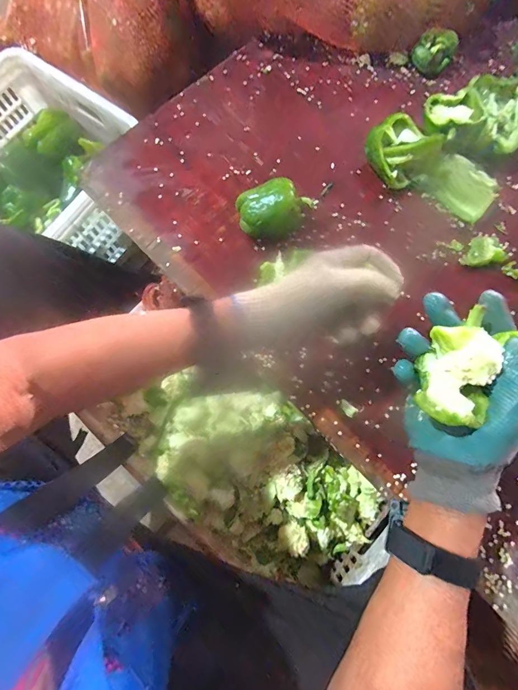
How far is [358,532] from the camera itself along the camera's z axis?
20.87 inches

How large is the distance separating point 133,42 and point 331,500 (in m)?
0.84

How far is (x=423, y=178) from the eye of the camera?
1.601ft

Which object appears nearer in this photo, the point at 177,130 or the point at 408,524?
the point at 408,524

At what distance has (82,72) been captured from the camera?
0.74 meters

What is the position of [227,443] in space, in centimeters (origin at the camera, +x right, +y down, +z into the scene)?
(-4.5, 14.3, 49.6)

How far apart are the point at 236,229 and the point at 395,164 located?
233mm

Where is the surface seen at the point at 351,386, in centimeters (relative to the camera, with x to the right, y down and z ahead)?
(11.8, 5.4, 44.3)

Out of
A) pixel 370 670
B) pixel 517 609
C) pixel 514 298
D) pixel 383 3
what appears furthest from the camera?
pixel 383 3

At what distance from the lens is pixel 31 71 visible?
0.68 metres

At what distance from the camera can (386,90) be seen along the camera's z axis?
540 mm

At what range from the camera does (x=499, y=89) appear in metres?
0.51

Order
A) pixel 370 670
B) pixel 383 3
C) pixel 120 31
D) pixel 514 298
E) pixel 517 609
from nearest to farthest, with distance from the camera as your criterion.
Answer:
pixel 370 670, pixel 517 609, pixel 514 298, pixel 383 3, pixel 120 31

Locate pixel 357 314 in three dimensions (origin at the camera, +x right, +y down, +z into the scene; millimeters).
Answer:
(88, -27, 305)

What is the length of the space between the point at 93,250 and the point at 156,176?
10.42 inches

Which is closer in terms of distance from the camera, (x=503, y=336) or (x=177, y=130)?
(x=503, y=336)

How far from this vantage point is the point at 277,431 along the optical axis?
52.6cm

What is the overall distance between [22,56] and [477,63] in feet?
2.71

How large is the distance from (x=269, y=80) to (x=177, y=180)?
229mm

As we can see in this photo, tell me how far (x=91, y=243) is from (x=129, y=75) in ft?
1.03

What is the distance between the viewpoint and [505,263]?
0.46 metres

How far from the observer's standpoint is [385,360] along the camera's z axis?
1.429ft

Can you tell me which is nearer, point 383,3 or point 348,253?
point 348,253
